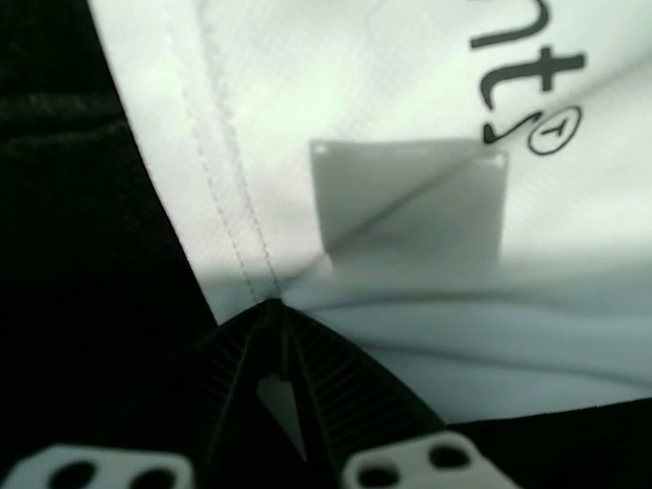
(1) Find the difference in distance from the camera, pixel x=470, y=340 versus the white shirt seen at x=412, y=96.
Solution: 32 millimetres.
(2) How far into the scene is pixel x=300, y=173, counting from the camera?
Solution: 120 millimetres.
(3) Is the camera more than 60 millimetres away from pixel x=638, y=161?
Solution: Yes.
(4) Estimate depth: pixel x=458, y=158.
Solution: 120 millimetres.
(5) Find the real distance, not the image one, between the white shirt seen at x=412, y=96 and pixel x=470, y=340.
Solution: 75 millimetres.
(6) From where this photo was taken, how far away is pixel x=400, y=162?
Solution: 119 millimetres.
